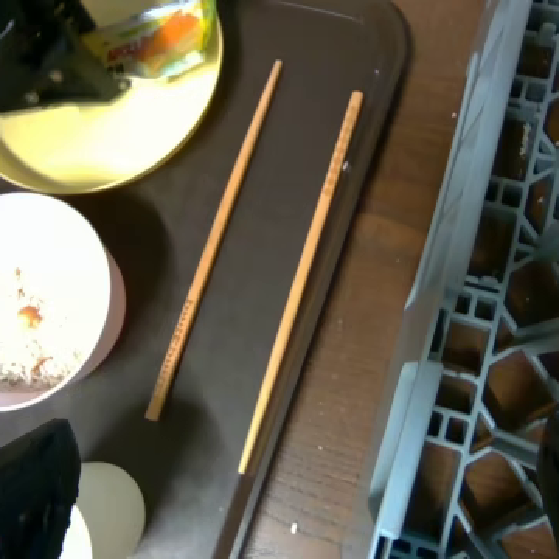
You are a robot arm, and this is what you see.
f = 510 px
Operator: Should the end effector go left or right so it's aligned with the black tray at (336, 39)?
Robot: Right, that's it.
Operator: From the tips of the fingers, how far forward along the approach axis is the black tray? A rough figure will do.
Robot: Close to 0.30 m.
Operator: vertical distance from gripper axis to the black tray (tool frame)? A rough figure will do.
Robot: Move 0.08 m up.
